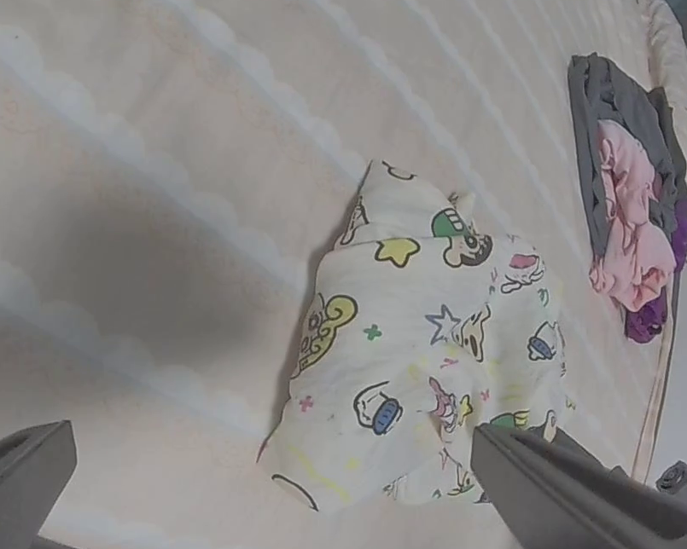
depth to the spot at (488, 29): 379 millimeters
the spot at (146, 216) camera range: 176 millimeters
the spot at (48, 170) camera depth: 145 millimeters
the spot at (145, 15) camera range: 167 millimeters
